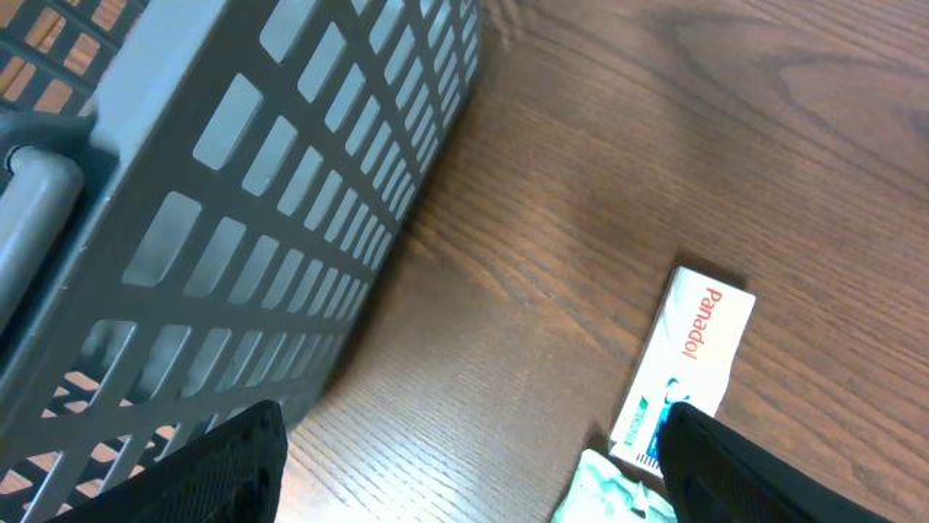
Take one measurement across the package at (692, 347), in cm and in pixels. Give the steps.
Physical size: about 12.7 cm
Opposite edges: (645, 470), (718, 281)
Apparent size = sqrt((718 - 645)^2 + (470 - 281)^2) = 203 px
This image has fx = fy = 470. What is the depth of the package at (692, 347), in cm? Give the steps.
Depth = focal length * physical size / apparent size = 470 * 12.7 / 203 = 29.4 cm
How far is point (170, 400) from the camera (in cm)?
17.5
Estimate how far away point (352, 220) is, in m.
0.262
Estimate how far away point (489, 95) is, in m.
0.381
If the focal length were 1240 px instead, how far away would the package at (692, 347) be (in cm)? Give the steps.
Depth = focal length * physical size / apparent size = 1240 * 12.7 / 203 = 77.6 cm
